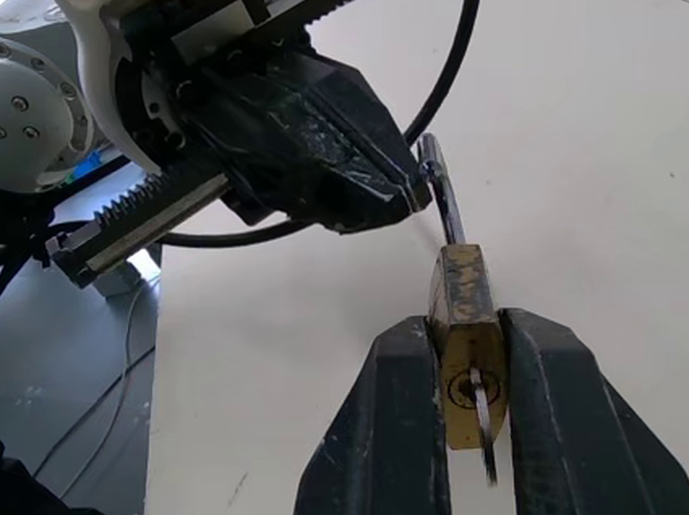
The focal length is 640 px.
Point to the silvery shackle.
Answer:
(443, 196)

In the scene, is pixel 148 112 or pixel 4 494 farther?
pixel 4 494

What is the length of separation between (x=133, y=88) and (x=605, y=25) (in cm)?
35.4

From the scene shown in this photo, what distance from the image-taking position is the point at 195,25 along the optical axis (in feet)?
0.521

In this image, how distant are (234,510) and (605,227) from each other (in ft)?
0.634

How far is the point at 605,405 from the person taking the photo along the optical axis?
6.9 centimetres

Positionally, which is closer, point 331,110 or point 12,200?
point 331,110

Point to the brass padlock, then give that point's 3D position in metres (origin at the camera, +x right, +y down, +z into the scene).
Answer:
[469, 334], at (0.018, 0.011, 0.089)

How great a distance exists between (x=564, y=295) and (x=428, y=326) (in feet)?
0.562

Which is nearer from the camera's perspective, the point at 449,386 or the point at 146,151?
the point at 449,386

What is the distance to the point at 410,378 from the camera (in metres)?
0.076

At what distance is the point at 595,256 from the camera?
0.859ft

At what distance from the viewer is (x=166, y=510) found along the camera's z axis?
26.0 cm

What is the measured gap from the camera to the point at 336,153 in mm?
124

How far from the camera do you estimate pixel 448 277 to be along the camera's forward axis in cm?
10.0

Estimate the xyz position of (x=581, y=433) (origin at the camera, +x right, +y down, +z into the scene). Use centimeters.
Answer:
(2.5, 1.9, 6.5)

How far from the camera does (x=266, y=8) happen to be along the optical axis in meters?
0.168

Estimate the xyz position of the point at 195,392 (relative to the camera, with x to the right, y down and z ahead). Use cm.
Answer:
(-6.9, 6.4, 30.4)

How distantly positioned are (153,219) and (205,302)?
19.1cm

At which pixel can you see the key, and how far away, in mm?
(488,429), 89 mm
